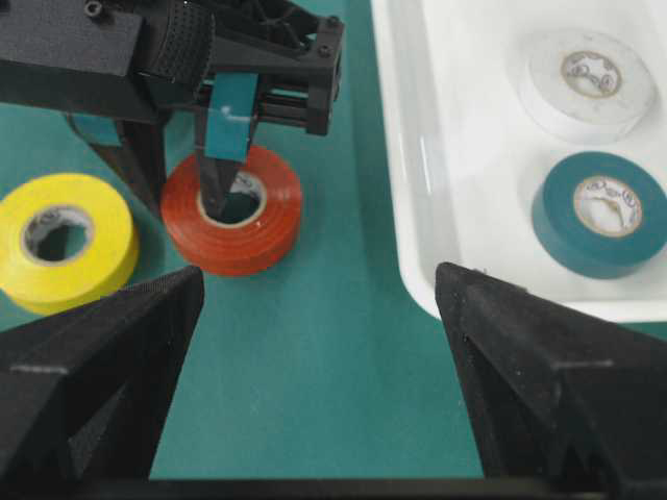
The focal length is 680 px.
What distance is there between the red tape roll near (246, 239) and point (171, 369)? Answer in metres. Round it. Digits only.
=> 0.20
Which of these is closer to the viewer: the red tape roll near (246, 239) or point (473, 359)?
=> point (473, 359)
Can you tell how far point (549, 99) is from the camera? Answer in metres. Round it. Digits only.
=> 0.39
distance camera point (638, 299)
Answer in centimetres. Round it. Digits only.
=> 35
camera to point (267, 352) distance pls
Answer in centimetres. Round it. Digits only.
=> 33
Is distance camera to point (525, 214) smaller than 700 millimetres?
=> Yes
